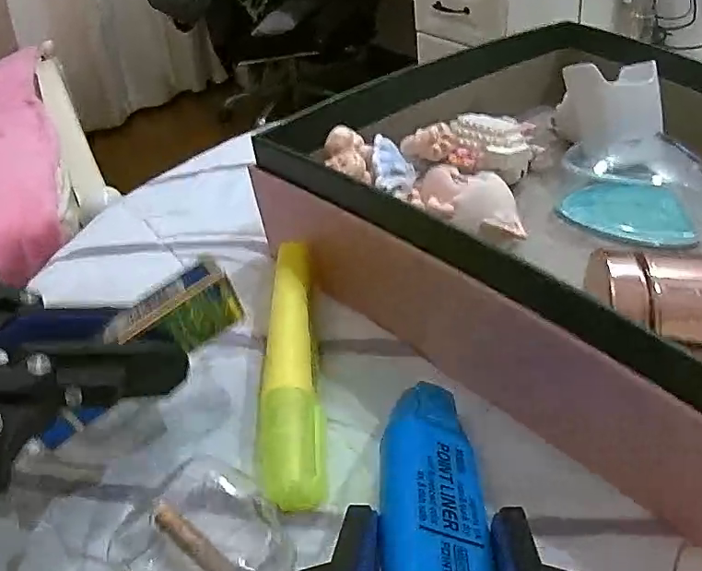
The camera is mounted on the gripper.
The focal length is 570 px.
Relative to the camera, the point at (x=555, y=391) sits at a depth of 14.5 cm.
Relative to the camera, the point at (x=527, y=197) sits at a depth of 25.3 cm.
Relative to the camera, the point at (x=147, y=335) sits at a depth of 16.0 cm.
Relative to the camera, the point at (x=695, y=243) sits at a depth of 21.6 cm.
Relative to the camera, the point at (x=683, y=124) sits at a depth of 28.2 cm.
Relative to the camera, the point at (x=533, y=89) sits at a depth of 32.1 cm.
